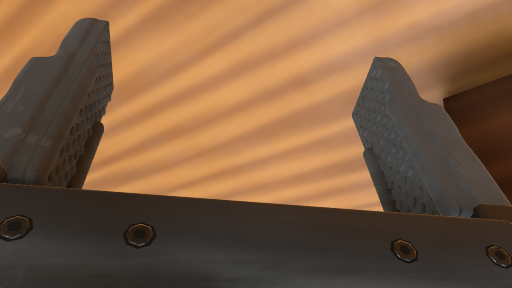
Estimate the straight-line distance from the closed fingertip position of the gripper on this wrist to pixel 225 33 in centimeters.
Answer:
7.0

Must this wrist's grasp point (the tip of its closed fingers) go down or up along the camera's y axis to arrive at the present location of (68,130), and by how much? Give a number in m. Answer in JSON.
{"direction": "down", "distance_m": 0.024}

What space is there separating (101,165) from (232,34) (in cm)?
18.3

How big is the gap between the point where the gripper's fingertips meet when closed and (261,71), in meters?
0.075

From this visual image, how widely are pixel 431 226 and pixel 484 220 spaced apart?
0.012 m

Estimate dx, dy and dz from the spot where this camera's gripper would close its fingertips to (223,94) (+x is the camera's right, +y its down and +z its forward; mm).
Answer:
(-15, -3, 92)

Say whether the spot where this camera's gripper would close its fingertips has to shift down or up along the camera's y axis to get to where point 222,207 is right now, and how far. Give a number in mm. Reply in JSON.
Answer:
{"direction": "down", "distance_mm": 38}

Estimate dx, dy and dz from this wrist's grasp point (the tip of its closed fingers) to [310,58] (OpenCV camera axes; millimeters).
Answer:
(34, -18, 59)

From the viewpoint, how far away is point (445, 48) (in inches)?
7.41

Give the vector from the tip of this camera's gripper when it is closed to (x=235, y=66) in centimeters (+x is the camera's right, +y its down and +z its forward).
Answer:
(-0.7, -1.7, 7.5)

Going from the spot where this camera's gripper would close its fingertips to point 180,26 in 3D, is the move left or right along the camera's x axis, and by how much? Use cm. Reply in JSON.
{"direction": "left", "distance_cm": 3.6}

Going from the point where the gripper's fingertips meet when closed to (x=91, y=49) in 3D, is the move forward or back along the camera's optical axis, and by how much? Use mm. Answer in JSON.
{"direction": "back", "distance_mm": 32}

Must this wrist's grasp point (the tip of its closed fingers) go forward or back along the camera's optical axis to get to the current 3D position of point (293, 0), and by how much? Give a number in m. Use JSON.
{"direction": "forward", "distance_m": 0.039}

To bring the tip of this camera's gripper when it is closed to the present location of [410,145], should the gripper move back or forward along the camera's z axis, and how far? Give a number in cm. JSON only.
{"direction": "back", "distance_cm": 3.9}

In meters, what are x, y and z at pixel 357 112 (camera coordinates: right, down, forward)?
(0.041, -0.013, 0.160)

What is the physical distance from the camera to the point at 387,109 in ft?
0.421

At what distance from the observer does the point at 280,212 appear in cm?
6.9

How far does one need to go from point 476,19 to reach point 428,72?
1.27 inches

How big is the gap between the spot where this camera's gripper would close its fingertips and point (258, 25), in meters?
0.063

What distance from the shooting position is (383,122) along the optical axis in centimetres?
13.6
